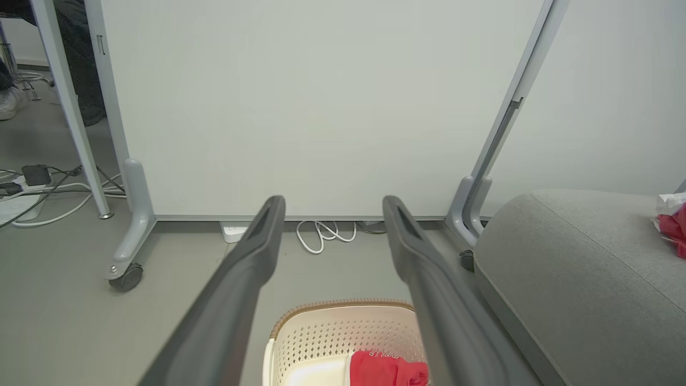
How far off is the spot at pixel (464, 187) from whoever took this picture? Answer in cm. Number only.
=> 86.9
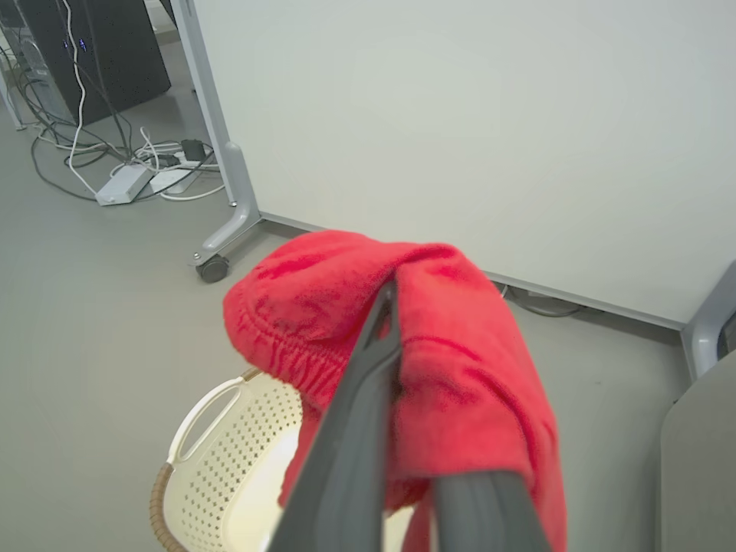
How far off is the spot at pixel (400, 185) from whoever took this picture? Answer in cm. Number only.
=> 69.4
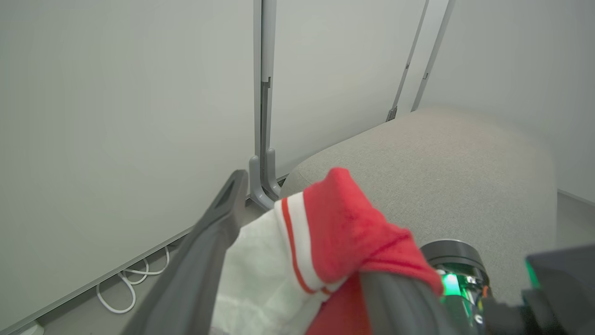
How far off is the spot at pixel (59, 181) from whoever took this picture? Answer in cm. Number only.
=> 42.0
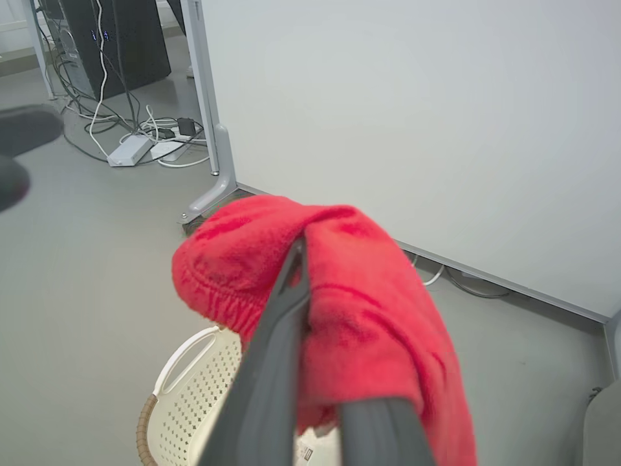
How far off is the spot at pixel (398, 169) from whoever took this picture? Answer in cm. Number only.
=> 63.0
